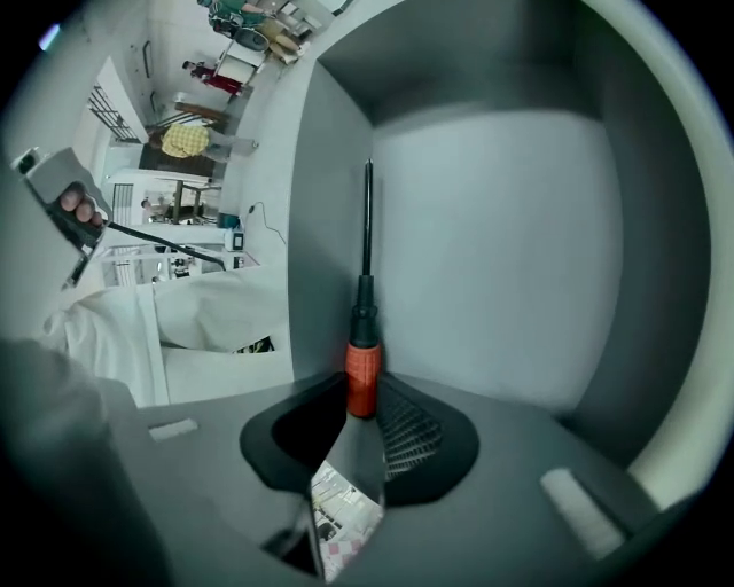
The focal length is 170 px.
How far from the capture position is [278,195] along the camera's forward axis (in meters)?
1.462

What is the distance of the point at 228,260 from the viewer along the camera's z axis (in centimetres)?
202.7

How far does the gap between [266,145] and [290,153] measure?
2.482 ft

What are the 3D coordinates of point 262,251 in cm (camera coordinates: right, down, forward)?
(-110.7, -39.2, 173.9)

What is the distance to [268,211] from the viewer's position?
5.203 ft

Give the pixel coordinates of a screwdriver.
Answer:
[362,343]

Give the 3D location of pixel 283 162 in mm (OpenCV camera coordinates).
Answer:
(-761, -1215, 1381)

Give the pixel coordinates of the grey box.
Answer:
(492,252)

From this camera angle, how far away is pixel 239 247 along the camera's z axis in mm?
2048

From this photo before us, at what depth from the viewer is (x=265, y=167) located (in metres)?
1.605

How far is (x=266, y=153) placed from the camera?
1.593m

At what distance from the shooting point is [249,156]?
75.65 inches

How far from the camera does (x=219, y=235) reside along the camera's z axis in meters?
2.048
